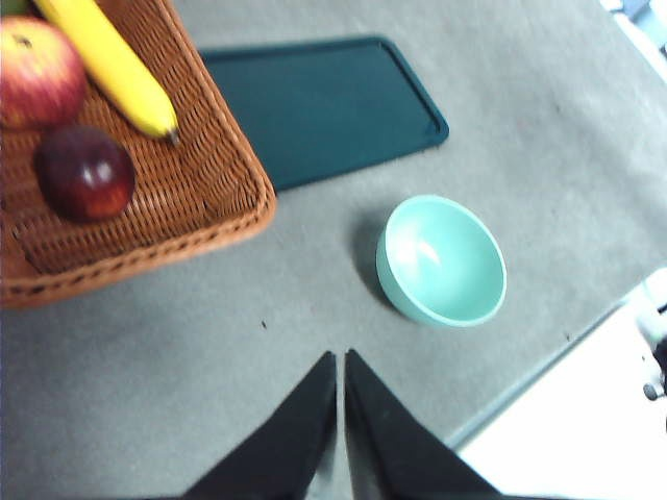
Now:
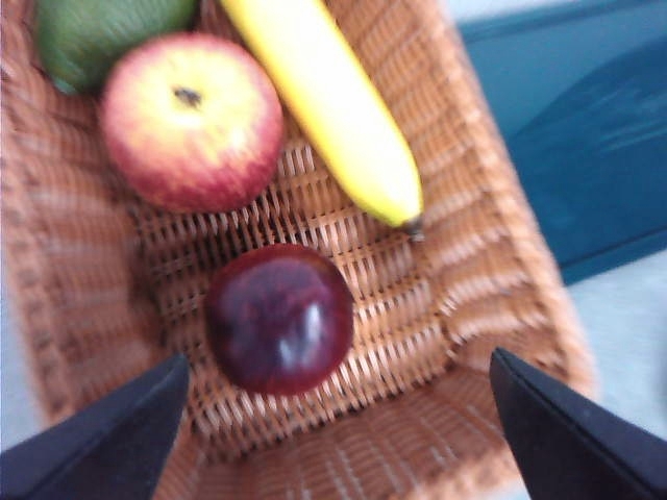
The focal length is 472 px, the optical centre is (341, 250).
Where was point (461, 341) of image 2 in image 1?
[214, 210]
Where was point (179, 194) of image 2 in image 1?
[17, 94]
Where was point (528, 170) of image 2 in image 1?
[254, 129]
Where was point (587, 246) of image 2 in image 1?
[293, 169]
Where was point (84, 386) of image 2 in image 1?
out of view
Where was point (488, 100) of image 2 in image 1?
[226, 91]
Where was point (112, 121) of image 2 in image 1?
out of view
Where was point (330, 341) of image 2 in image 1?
[115, 164]
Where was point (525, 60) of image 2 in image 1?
[249, 74]
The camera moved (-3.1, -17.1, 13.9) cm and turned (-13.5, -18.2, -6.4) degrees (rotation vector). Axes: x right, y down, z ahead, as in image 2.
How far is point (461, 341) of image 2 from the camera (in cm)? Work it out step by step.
In image 1: (214, 210)
Lens distortion: small
Corrected for the turn = (214, 210) rotated by (13.5, 18.2, 6.4) degrees = (376, 90)
Parallax in y = 90 − 341 = -251 px
Pixels from centre = 90 − 250 = -160 px
Depth = (focal length × move down − pixels from centre × move ahead) ÷ parallax = (472 × (-17.1) − (-160) × 13.9) ÷ (-251) = (-8071.2 − (-2224)) ÷ (-251) = -5847.2 ÷ (-251) = 23.3 cm
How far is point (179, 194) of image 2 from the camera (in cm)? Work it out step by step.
In image 1: (17, 94)
Lens distortion: small
Corrected for the turn = (17, 94) rotated by (13.5, 18.2, 6.4) degrees = (204, -35)
Parallax in y = -35 − 194 = -229 px
Pixels from centre = -35 − 250 = -285 px
Depth = (focal length × move down − pixels from centre × move ahead) ÷ parallax = (472 × (-17.1) − (-285) × 13.9) ÷ (-229) = (-8071.2 − (-3961.5)) ÷ (-229) = -4109.7 ÷ (-229) = 17.9 cm
